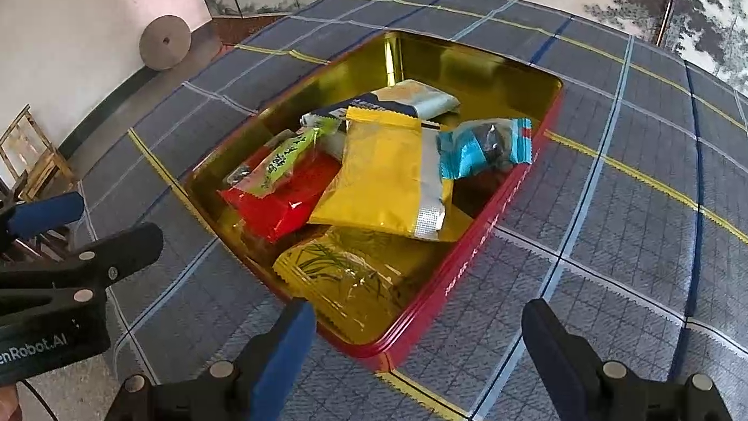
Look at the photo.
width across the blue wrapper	1 inch
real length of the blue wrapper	2 inches
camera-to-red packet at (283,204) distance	7 inches
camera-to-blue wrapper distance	7 inches
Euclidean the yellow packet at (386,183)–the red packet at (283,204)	2 inches
